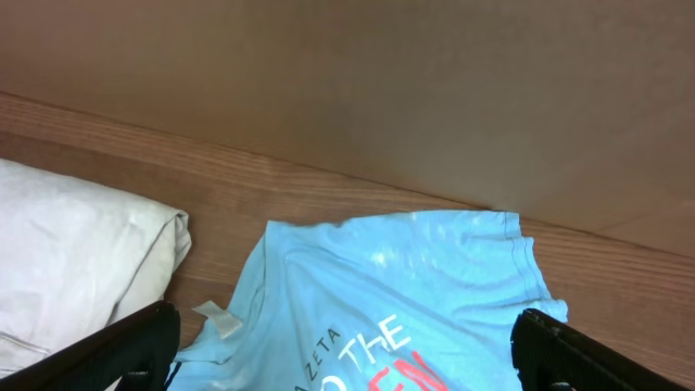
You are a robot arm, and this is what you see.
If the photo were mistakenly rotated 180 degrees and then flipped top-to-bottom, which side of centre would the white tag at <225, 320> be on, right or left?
right

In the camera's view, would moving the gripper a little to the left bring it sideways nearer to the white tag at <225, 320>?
yes

